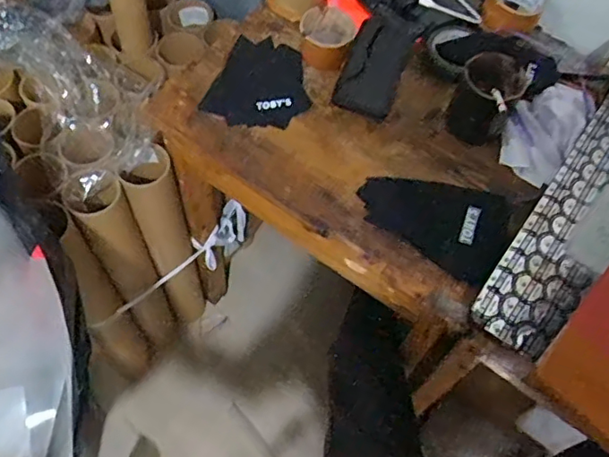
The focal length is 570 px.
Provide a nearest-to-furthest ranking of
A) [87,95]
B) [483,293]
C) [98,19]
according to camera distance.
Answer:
[483,293] → [87,95] → [98,19]

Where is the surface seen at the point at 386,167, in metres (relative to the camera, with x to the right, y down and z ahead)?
(0.109, -0.081, 0.751)

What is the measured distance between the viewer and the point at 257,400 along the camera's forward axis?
129.6 cm

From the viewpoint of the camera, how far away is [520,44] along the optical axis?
2.830ft

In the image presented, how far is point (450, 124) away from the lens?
0.771m

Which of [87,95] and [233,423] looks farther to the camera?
[233,423]

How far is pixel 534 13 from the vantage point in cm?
87.6

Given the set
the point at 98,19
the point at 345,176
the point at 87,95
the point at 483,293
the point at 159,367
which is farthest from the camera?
the point at 159,367

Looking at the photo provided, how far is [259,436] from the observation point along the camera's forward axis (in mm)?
1246

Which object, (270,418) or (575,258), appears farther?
(270,418)

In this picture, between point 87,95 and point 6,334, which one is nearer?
point 6,334

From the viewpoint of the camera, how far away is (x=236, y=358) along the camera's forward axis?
1322 millimetres

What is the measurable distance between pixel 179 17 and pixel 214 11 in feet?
0.272

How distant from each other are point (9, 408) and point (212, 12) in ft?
2.465

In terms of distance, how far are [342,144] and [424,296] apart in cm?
23.9

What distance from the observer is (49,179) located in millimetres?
805

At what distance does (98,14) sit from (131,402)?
30.76 inches

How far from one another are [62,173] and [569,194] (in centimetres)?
70.7

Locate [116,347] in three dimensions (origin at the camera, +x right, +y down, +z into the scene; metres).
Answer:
(-0.385, 0.243, 1.161)

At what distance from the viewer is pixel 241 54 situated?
2.822ft

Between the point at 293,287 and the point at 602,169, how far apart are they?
37.71 inches

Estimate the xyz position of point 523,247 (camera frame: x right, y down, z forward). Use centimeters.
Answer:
(26.0, 2.3, 67.3)

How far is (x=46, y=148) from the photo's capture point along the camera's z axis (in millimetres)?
841
